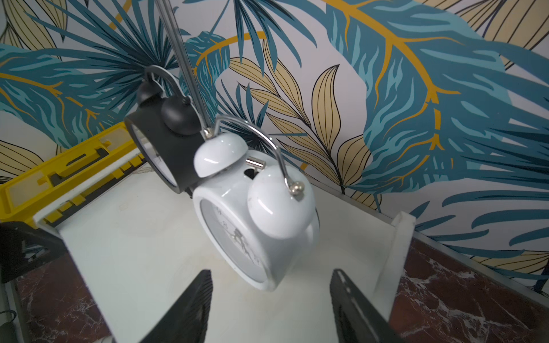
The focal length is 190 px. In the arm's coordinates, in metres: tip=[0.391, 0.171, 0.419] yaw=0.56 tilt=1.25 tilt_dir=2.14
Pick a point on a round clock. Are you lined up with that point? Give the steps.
Round clock: pixel (254, 198)
Where the gripper would land, going straight down: (274, 312)
Offset right in the picture ≈ -0.007 m
Offset up in the picture ≈ 0.027 m
Picture right, in the arm's axes = (cos(yaw), sin(yaw)) = (cos(0.56), sin(0.56)) = (0.847, 0.531)
Picture up, in the arm's axes = (-sin(yaw), cos(yaw)) = (-0.531, 0.847)
Move = offset right × picture right + offset up × picture up = -0.007 × (0.847, 0.531) + 0.027 × (-0.531, 0.847) = (-0.020, 0.019) m
New position = tip + move = (0.391, 0.171) + (-0.020, 0.019) = (0.371, 0.190) m
Length of the move = √((-0.020)² + 0.019²) = 0.028 m
Lined up (within 0.02 m)? 0.028 ≥ 0.02, so no
